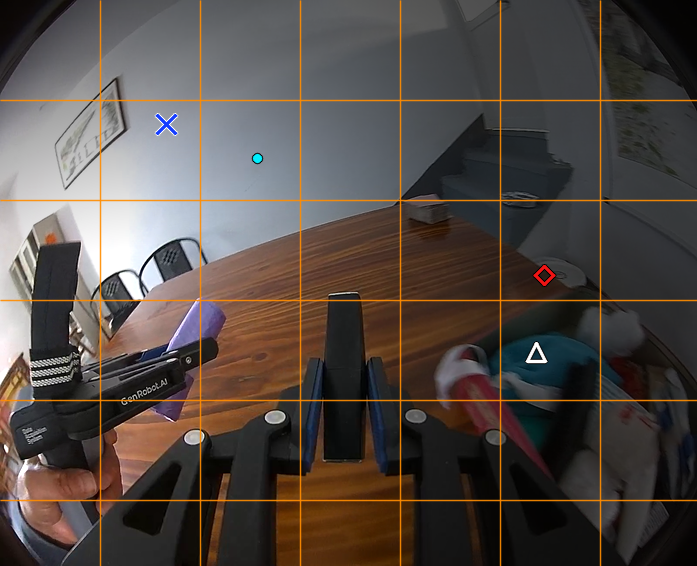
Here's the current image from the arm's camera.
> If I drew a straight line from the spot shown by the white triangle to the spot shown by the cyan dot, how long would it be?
194.8cm
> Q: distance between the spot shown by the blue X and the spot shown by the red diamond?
235.4cm
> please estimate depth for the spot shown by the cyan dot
163.8cm
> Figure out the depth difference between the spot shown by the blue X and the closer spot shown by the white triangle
123.5cm
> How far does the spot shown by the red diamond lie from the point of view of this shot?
31.3cm
